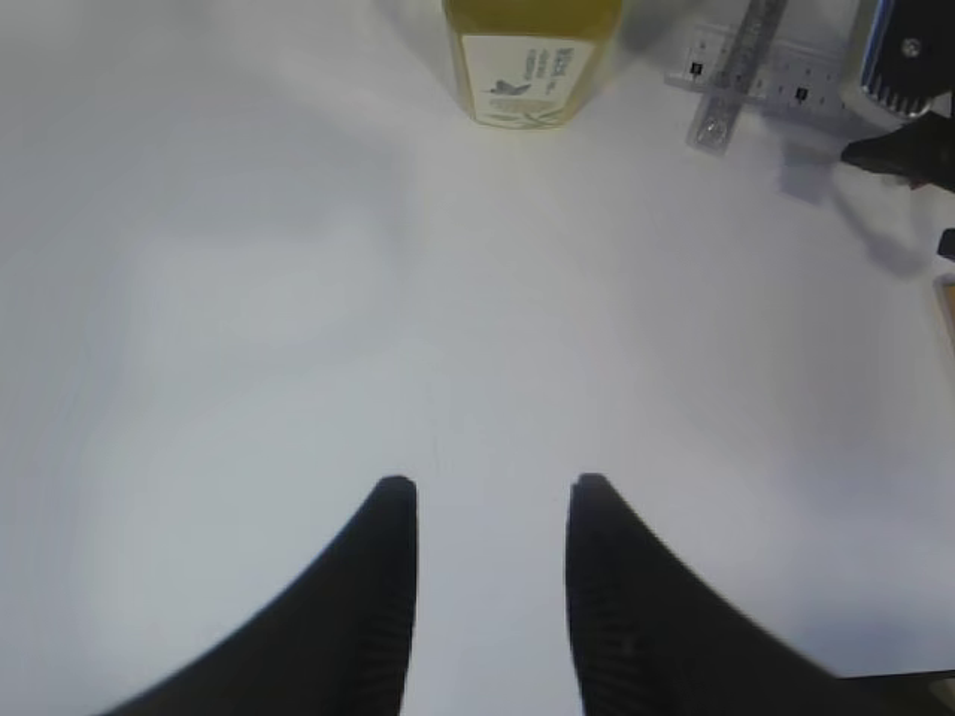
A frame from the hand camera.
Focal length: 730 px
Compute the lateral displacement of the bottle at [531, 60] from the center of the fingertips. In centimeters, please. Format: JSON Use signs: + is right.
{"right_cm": 1.6}
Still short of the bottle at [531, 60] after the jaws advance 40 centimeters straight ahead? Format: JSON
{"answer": false}
